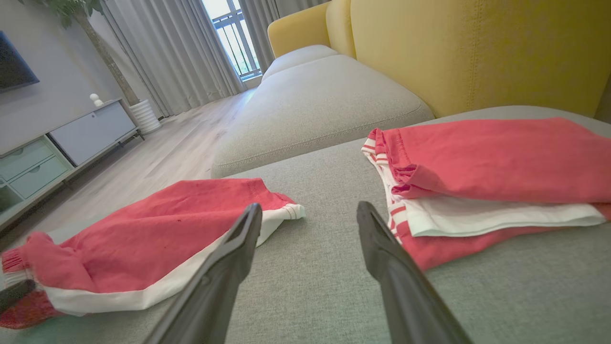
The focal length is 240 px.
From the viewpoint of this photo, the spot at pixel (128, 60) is 3.04 m away.
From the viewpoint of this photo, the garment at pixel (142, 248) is 0.21 m away.
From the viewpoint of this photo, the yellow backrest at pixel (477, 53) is 0.41 m away.
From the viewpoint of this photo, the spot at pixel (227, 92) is 3.49 m away.
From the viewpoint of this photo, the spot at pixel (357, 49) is 1.26 m away.
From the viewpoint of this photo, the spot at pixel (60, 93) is 2.18 m away.
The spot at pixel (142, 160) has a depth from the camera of 2.06 m.
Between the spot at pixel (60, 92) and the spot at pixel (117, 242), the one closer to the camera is the spot at pixel (117, 242).
